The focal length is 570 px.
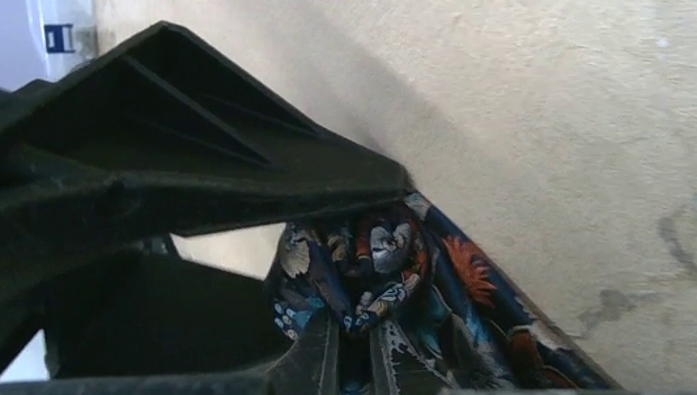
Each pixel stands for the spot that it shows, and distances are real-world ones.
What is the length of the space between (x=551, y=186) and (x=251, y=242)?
0.188 meters

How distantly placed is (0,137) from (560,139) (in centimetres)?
10.9

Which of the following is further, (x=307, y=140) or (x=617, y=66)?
(x=307, y=140)

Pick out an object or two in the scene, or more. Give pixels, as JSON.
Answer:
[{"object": "tie", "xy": [417, 266]}]

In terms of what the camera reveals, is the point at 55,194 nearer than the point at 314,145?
Yes

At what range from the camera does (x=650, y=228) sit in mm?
104

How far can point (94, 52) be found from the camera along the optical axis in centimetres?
54.7

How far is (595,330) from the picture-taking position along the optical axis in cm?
11.9

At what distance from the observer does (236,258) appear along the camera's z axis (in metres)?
0.310

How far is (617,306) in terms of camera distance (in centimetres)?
11.3

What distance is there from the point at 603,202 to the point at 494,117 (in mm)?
33

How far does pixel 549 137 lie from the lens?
0.119 m

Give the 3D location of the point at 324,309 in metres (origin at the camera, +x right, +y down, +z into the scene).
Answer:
(-0.006, 0.027, 0.140)

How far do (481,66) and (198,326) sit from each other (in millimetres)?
115

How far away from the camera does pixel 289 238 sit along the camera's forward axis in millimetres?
157

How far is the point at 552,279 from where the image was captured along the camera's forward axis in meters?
0.126

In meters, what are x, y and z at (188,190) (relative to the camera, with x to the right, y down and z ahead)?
(-0.034, -0.002, 0.121)

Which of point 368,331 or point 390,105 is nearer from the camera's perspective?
point 368,331
